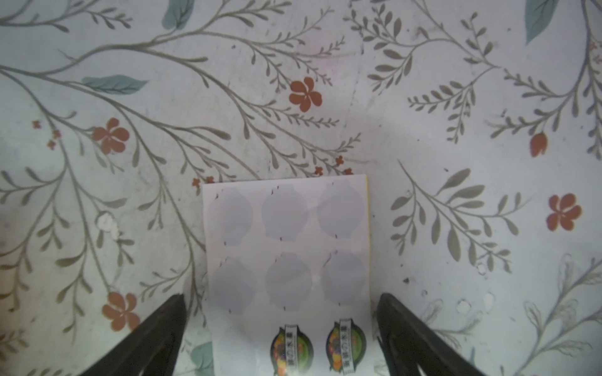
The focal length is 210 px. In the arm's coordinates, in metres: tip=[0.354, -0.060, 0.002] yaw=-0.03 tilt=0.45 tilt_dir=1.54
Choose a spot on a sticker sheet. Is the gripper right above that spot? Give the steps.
Sticker sheet: pixel (286, 247)
Spot straight below the gripper: (286, 304)
Offset right in the picture ≈ -0.001 m
Offset up in the picture ≈ 0.025 m
Picture right, in the arm's axes = (cos(yaw), sin(yaw)) = (cos(-0.03), sin(-0.03)) = (1.000, -0.030)
Picture up, in the arm's axes = (-sin(yaw), cos(yaw)) = (0.030, 1.000)
Move = offset right × picture right + offset up × picture up = -0.001 × (1.000, -0.030) + 0.025 × (0.030, 1.000) = (0.000, 0.025) m
Goal = tip + move = (0.354, -0.060) + (0.000, 0.025) = (0.354, -0.035) m
Length of the move = √(0.000² + 0.025²) = 0.025 m
Lined up (within 0.02 m)? 0.025 ≥ 0.02, so no
